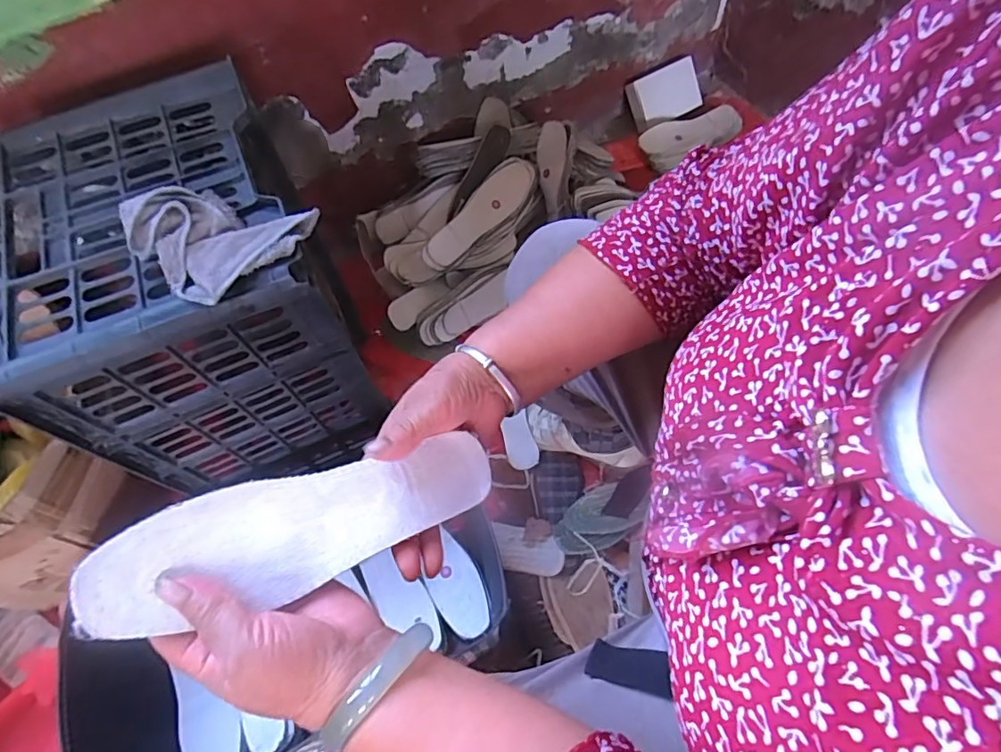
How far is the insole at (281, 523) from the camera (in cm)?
31.5
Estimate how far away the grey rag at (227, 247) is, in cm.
46.2
